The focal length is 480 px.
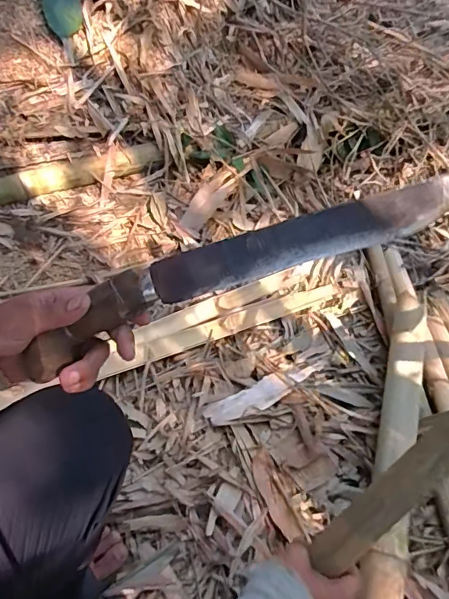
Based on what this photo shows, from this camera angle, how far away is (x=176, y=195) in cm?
123.6

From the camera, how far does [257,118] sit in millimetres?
1291

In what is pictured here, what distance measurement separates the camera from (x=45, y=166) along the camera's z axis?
1109mm

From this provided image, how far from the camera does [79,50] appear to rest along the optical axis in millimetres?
1194

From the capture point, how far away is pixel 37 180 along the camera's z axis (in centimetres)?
110.3

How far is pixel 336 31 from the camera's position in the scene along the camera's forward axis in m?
1.416

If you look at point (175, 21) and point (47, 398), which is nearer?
point (47, 398)

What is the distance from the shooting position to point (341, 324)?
1.143m

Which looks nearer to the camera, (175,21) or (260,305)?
(260,305)

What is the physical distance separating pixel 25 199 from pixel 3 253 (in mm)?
148

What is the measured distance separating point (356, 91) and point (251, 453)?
109.9cm

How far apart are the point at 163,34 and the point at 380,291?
2.950 feet

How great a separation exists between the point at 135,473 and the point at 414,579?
0.470m

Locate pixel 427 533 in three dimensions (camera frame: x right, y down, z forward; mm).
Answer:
(333, 383, 857)

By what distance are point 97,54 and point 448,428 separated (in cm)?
119.2

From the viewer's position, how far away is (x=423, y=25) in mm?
1665

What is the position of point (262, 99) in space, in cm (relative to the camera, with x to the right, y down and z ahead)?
(10.9, -58.0, 134.9)

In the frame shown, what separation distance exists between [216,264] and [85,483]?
0.242 metres

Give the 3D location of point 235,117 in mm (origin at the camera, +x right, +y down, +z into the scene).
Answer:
(31, -502, 1282)

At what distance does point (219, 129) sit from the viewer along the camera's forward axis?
1245mm

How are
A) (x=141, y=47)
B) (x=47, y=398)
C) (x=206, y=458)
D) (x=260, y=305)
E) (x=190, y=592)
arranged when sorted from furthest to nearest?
(x=141, y=47), (x=260, y=305), (x=206, y=458), (x=190, y=592), (x=47, y=398)

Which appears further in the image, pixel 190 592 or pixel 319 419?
pixel 319 419

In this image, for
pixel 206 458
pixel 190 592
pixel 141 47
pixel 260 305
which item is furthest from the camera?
pixel 141 47
